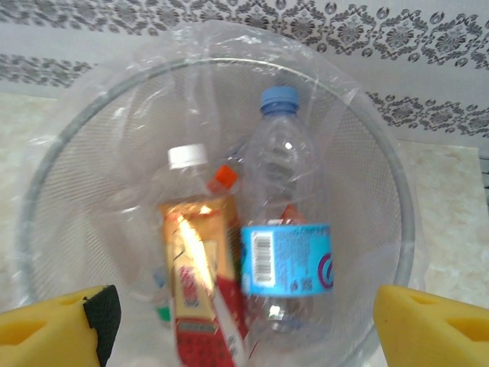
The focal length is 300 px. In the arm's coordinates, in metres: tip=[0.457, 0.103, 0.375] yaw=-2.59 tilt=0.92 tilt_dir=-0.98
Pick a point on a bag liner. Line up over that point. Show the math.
Bag liner: pixel (344, 84)
Where the gripper would land: (253, 322)
Gap right in the image: about 0.073 m
Gap up in the image: about 0.164 m
Image right, in the arm's axes = (cos(yaw), sin(yaw)) = (cos(-2.59), sin(-2.59)) = (-0.852, -0.524)
Image up, in the arm's axes = (-sin(yaw), cos(yaw)) = (0.524, -0.852)
Move = gap right * image right + gap up * image up = 0.073 * (-0.852, -0.524) + 0.164 * (0.524, -0.852) = (0.024, -0.178) m
Target = tip + move = (0.457, 0.103) + (0.024, -0.178) = (0.481, -0.075) m
Length of the move = sqrt(0.024^2 + (-0.178)^2) = 0.180 m
Lined up already (within 0.02 m)? 0.180 >= 0.02, so no
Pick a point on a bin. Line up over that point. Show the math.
Bin: pixel (84, 199)
Where the gripper would land: (253, 322)
Gap right in the image: about -0.135 m
Gap up in the image: about 0.089 m
Image right, in the arm's axes = (cos(yaw), sin(yaw)) = (cos(-2.59), sin(-2.59)) = (-0.852, -0.524)
Image up, in the arm's axes = (-sin(yaw), cos(yaw)) = (0.524, -0.852)
Move = gap right * image right + gap up * image up = -0.135 * (-0.852, -0.524) + 0.089 * (0.524, -0.852) = (0.162, -0.005) m
Target = tip + move = (0.457, 0.103) + (0.162, -0.005) = (0.619, 0.098) m
Length of the move = sqrt(0.162^2 + (-0.005)^2) = 0.162 m
Lined up already (within 0.02 m)? 0.162 >= 0.02, so no
